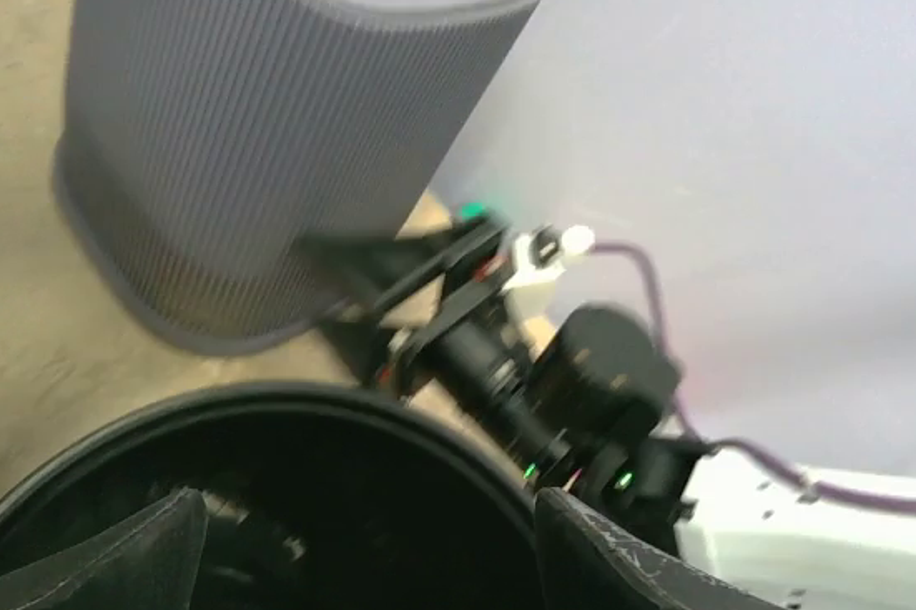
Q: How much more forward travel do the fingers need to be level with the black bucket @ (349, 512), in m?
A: approx. 0.091 meters
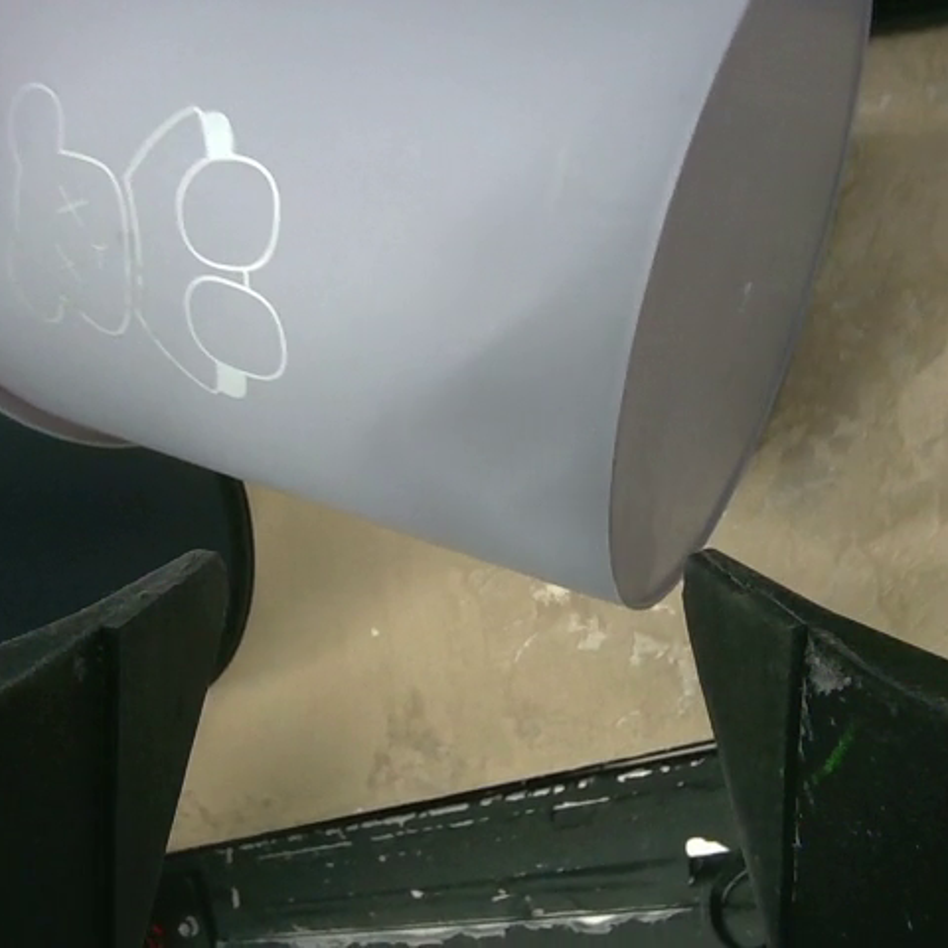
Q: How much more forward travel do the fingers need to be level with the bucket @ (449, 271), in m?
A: approx. 0.047 meters
